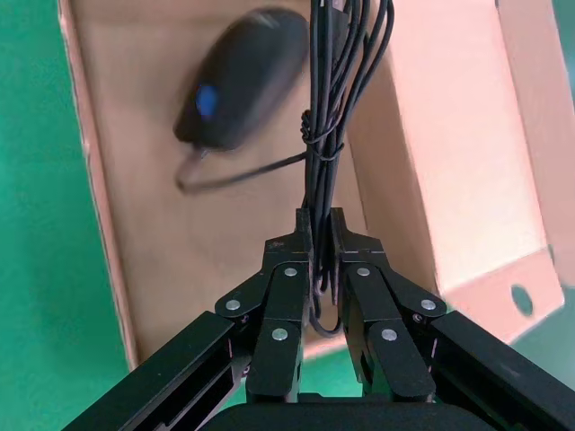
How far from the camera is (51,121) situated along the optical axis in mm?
216

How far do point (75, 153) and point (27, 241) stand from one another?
5.3 centimetres

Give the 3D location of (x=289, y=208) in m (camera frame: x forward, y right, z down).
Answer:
(0.250, 0.002, -0.004)

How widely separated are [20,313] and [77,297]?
0.088 ft

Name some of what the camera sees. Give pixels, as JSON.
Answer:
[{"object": "bundled thin mouse cable", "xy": [328, 134]}]

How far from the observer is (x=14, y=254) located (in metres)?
0.20

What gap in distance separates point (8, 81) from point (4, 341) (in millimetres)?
135

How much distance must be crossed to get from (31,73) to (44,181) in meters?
0.06

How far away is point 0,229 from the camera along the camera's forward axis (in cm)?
20.2

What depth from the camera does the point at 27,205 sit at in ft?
0.68

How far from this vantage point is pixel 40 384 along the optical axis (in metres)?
0.20

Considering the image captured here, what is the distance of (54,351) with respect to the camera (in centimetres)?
20.4

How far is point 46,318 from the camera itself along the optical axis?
0.672 feet

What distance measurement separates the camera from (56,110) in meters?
0.22

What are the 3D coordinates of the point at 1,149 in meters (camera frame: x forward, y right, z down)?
(0.207, -0.149, -0.034)
